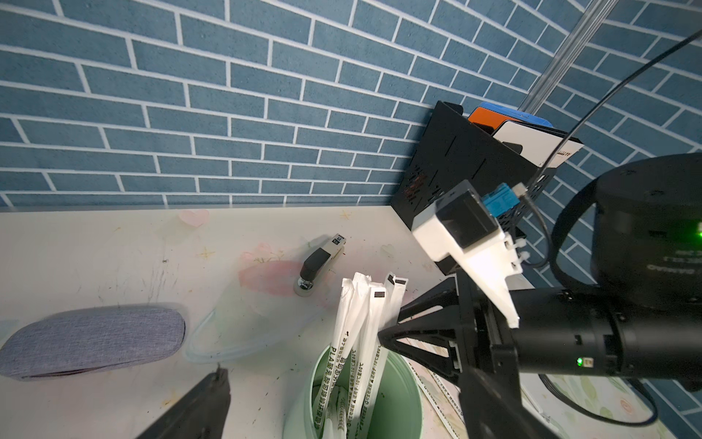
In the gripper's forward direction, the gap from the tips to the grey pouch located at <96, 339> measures 0.138 m.
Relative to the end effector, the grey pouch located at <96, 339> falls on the left.
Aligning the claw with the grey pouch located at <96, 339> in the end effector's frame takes 0.282 m left and 0.137 m down.
